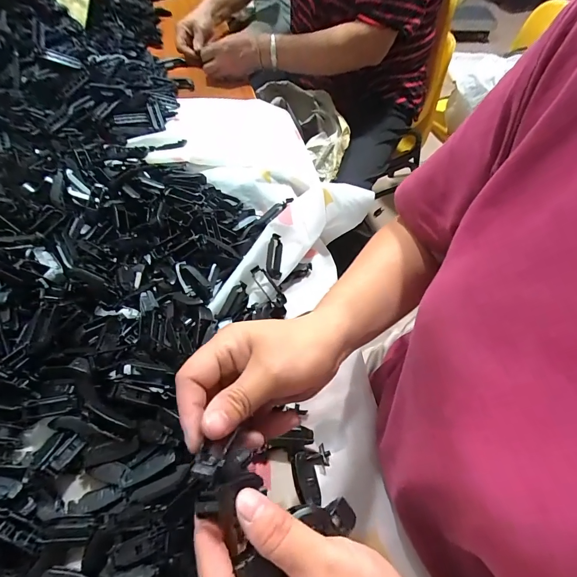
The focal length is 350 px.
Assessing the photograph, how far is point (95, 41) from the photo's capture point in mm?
791

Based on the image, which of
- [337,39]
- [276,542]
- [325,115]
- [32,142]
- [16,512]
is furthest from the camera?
[325,115]

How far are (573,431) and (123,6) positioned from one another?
4.008 ft

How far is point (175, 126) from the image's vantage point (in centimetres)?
65.7

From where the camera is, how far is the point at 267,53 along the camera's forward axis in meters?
0.718

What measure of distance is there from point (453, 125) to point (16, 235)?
113.7cm

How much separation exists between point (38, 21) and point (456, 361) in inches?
33.81

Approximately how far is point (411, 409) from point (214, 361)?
5.78 inches

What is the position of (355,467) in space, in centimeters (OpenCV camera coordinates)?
(6.2, 16.6, 32.4)

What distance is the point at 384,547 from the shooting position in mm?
284

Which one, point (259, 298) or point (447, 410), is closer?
point (447, 410)

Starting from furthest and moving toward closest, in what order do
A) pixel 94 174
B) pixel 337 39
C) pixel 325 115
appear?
pixel 325 115, pixel 337 39, pixel 94 174

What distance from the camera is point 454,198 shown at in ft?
0.902

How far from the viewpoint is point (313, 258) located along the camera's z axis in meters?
0.475

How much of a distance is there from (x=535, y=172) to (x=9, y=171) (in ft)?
1.864

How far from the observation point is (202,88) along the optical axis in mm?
738

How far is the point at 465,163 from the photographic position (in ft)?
0.870

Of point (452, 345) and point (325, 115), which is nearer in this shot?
point (452, 345)

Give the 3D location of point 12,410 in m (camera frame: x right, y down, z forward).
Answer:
(-0.253, 0.112, 0.319)

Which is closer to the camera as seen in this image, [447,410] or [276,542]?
[276,542]

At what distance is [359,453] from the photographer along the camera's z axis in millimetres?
329

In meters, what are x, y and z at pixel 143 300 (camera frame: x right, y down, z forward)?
(-0.165, 0.014, 0.394)

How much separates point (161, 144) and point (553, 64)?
54.6 centimetres
